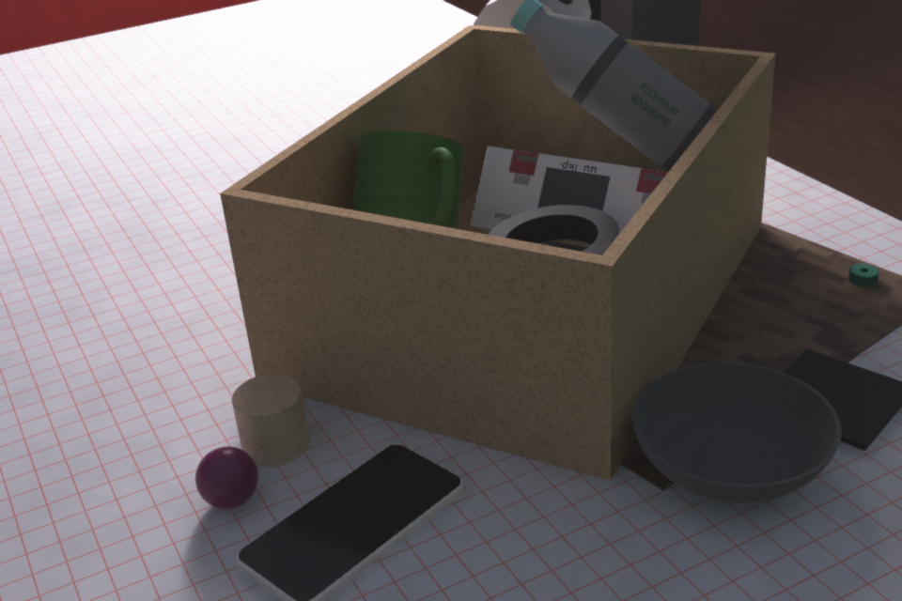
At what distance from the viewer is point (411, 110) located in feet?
3.345

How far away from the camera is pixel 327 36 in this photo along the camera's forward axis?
65.62 inches

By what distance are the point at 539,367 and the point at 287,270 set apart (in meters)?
0.202

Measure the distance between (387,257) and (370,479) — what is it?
15.5cm

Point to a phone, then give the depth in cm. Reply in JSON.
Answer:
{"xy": [349, 525], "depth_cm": 74.5}

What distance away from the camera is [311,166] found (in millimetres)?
895

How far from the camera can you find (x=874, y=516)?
73.0 centimetres

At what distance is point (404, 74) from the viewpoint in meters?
1.002

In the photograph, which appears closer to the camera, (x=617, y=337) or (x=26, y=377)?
(x=617, y=337)

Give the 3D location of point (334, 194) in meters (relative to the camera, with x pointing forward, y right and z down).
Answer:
(0.933, -0.096, -0.087)

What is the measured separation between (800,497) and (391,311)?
0.304 m

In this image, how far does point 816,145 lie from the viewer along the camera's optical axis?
2.928m

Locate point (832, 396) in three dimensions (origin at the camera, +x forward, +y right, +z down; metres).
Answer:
(0.830, 0.281, 0.071)

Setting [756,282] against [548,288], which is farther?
[756,282]

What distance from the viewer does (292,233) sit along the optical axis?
80.0cm

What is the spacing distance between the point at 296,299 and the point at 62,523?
22.5 cm

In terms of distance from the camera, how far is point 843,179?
2746 mm

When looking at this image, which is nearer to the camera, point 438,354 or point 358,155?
point 438,354

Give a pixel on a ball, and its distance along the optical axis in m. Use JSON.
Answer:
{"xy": [226, 477], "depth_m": 0.755}
